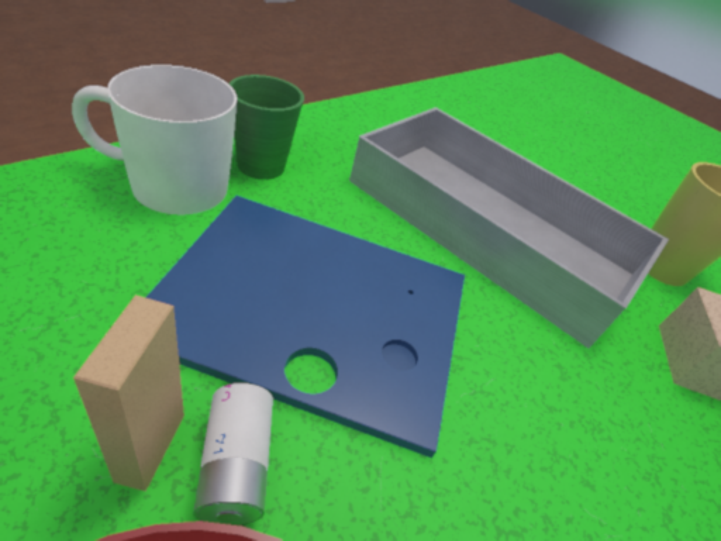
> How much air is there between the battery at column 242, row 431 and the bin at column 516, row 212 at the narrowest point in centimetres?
22.4
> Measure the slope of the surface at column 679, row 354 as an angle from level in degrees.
90
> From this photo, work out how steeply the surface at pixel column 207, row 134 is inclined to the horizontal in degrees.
88
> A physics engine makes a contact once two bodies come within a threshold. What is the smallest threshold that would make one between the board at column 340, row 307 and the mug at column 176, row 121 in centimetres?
1.1
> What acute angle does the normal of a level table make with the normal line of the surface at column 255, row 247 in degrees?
0
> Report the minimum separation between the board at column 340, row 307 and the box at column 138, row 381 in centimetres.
2.9
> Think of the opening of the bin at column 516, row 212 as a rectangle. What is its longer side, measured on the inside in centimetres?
25.8
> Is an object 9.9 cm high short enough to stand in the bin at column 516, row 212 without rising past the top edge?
no
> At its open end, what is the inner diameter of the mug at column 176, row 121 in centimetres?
8.7
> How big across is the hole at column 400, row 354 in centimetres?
2.6
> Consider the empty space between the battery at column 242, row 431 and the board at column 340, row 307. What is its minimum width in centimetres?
1.1
